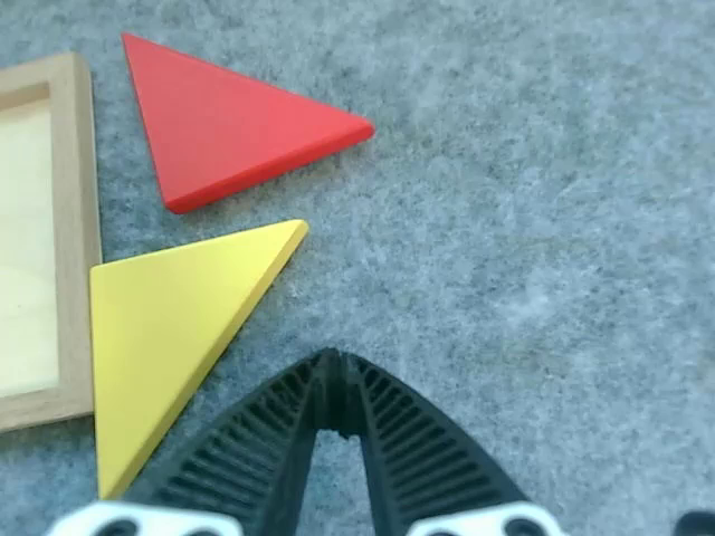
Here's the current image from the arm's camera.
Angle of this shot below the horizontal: 74°
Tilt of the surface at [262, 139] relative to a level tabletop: 2°
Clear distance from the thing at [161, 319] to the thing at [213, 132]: 12 millimetres
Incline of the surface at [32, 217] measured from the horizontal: 1°
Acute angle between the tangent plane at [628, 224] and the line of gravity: 90°
